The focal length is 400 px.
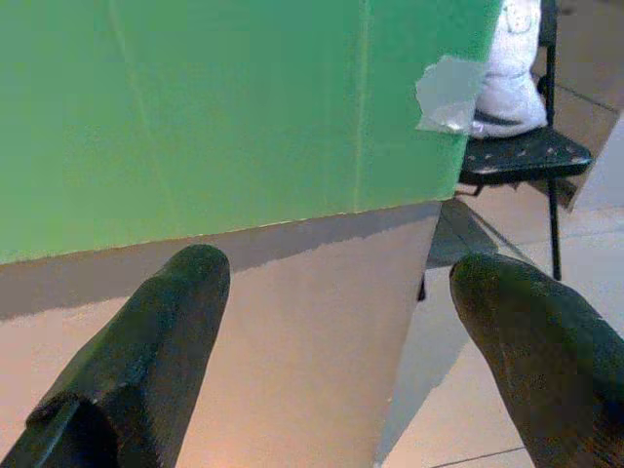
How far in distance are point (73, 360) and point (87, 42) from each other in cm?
14.8

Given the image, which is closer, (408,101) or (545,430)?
(545,430)

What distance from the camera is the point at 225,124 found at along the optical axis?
19.9 centimetres

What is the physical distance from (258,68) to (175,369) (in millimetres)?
155

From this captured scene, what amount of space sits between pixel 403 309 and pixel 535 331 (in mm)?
308

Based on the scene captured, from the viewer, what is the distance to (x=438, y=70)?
0.212 m

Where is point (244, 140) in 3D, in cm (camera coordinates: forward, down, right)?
(20.8, -4.8, -3.7)

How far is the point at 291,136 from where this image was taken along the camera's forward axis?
0.214 m

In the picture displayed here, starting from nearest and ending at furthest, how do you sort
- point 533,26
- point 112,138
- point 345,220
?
point 112,138 < point 345,220 < point 533,26

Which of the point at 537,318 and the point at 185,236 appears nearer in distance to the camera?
the point at 537,318

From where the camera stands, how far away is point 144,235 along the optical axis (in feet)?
0.734

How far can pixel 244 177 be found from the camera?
0.725 feet

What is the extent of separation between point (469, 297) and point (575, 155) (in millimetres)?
988

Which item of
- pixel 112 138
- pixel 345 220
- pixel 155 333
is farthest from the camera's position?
pixel 345 220

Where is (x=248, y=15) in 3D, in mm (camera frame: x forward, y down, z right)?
(171, -95, -29)

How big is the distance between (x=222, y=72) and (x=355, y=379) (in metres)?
0.357

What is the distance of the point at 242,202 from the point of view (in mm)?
230

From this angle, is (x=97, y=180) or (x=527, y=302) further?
(x=97, y=180)

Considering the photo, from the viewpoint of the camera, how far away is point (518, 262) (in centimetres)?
8.8

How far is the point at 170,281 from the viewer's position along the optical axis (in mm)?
78

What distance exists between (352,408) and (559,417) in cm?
45.7

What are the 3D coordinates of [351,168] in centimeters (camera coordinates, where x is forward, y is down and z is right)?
(23.8, -3.9, 2.2)

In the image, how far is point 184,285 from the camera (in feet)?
0.254
